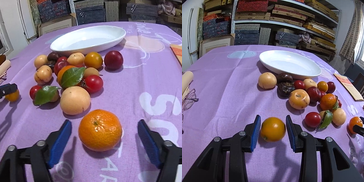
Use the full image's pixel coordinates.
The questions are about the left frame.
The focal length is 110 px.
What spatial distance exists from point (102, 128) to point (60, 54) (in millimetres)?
251

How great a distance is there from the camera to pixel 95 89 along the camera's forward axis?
17.7cm

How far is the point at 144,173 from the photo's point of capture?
88 mm

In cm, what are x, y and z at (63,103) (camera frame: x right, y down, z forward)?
(-4.1, 1.8, 15.6)

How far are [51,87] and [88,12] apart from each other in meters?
1.44

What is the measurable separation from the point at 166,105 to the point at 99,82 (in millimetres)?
115

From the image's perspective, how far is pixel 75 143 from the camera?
0.13 meters

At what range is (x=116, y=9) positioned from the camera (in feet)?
3.55

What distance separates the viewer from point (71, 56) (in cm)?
24.8

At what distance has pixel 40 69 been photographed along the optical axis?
8.75 inches

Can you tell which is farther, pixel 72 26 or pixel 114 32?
pixel 72 26

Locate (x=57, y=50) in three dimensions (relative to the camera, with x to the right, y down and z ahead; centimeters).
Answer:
(-9.3, -11.0, 27.9)

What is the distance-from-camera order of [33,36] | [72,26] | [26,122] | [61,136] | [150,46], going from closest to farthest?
1. [61,136]
2. [26,122]
3. [150,46]
4. [72,26]
5. [33,36]

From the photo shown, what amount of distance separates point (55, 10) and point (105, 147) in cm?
182.2

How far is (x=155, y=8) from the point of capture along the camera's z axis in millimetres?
894

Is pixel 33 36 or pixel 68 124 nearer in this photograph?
pixel 68 124

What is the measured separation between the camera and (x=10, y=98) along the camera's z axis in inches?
8.04
